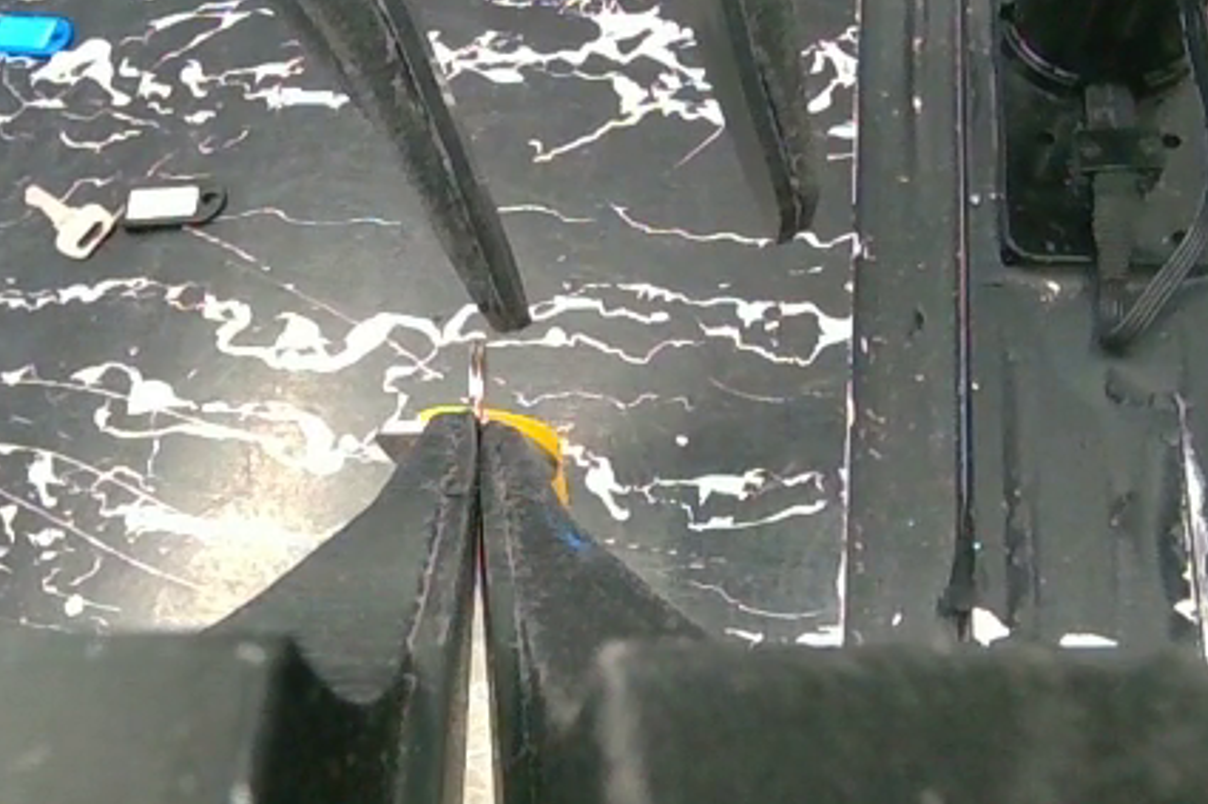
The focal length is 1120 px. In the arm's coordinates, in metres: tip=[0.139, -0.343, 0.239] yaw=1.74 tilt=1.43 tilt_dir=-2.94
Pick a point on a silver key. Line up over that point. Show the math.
Silver key: pixel (86, 228)
Going straight down, the gripper lands at: (625, 749)
Gap right in the image ≈ -0.214 m
Gap up in the image ≈ 0.212 m
Image right, in the arm's axes = (cos(yaw), sin(yaw)) = (cos(1.74), sin(1.74)) = (-0.168, 0.986)
Image up, in the arm's axes = (-sin(yaw), cos(yaw)) = (-0.986, -0.168)
Move = gap right × image right + gap up × image up = -0.214 × (-0.168, 0.986) + 0.212 × (-0.986, -0.168) = (-0.173, -0.247) m
Target = tip + move = (0.139, -0.343) + (-0.173, -0.247) = (-0.034, -0.590) m
Distance to move = √((-0.173)² + (-0.247)²) = 0.302 m
Lined up to begin with (within 0.02 m)? 0.302 ≥ 0.02, so no
